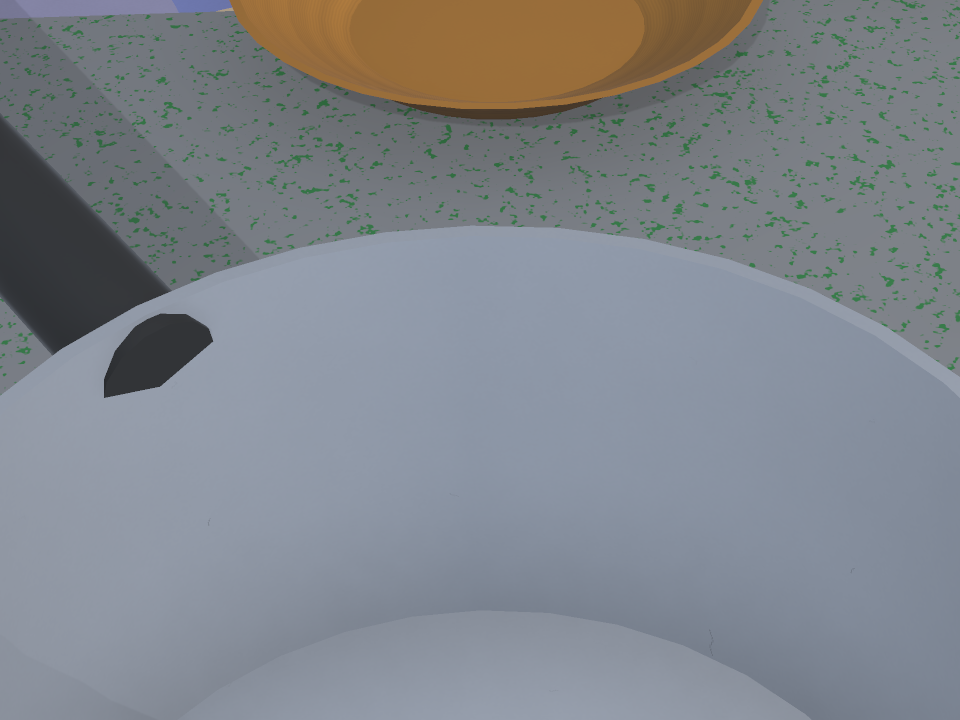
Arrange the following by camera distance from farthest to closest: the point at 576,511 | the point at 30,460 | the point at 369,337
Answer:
the point at 576,511, the point at 369,337, the point at 30,460

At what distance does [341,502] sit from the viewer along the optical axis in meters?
0.33

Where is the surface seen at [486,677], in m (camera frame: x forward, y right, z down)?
(0.345, 0.001, 0.061)

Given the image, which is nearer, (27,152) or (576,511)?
(27,152)

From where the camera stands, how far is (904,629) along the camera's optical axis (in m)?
0.30

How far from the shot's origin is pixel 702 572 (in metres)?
0.34

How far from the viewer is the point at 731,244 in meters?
0.46

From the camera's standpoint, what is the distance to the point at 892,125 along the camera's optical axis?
50.0cm

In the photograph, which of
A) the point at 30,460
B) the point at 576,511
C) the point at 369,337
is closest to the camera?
the point at 30,460

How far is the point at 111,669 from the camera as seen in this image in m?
0.32

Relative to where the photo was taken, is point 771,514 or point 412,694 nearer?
point 771,514

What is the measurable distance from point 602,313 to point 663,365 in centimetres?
1.4

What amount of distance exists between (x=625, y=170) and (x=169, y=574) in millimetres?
212

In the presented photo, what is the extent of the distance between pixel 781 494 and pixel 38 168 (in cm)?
14.2

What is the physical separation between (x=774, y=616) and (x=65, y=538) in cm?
12.9

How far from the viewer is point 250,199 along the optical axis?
47.7 cm

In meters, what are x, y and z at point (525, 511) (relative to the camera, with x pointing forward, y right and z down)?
(0.340, 0.009, 0.029)

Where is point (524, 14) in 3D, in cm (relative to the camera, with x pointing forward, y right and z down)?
(54.3, 1.4, -10.5)

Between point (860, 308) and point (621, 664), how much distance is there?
13.3 centimetres

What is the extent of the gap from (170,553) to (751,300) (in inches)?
4.38

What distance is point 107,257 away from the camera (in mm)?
295

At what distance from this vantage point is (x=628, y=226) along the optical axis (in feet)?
1.53
